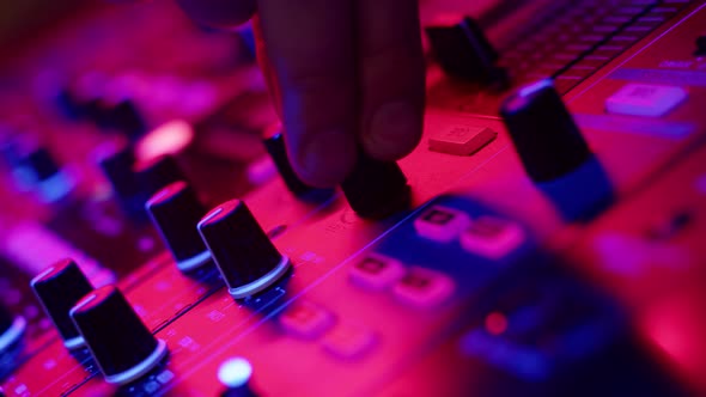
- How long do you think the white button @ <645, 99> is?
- 0.5 inches
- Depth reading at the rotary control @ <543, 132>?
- 6.7 inches
